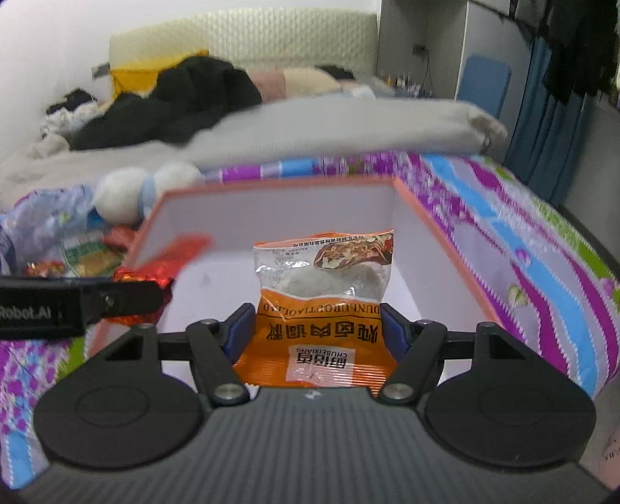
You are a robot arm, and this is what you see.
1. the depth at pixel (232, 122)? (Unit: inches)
30.9 in
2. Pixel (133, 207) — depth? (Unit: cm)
43.2 cm
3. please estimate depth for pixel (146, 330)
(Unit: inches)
3.1 in
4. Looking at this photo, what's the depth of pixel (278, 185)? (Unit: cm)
38.5 cm
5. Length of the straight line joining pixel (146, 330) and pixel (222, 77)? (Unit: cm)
90.3 cm
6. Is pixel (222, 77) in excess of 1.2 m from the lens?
no
